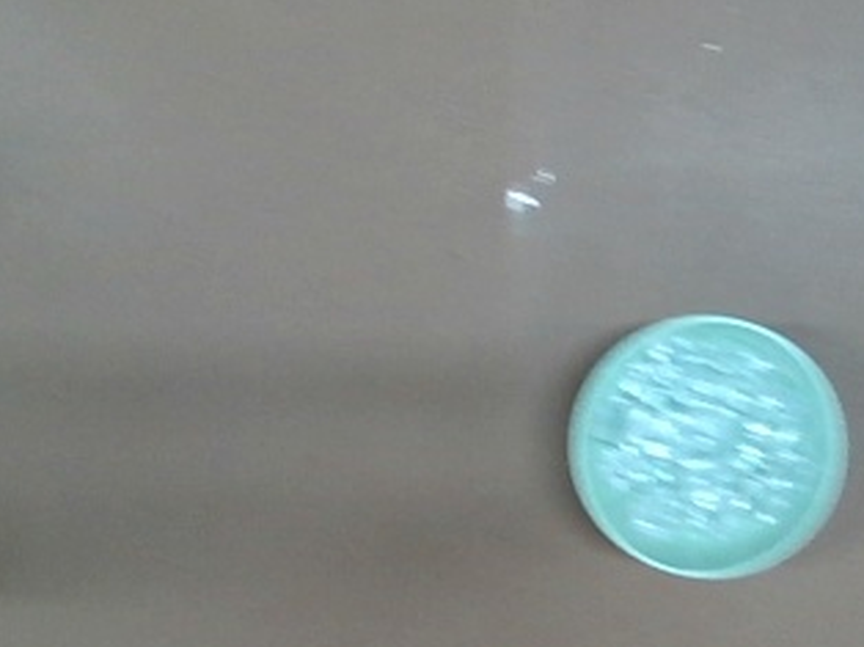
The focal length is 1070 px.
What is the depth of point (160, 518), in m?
0.62
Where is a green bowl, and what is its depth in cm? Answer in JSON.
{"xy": [705, 428], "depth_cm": 56.9}
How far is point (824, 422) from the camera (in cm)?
54.8
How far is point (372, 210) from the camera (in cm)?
58.8
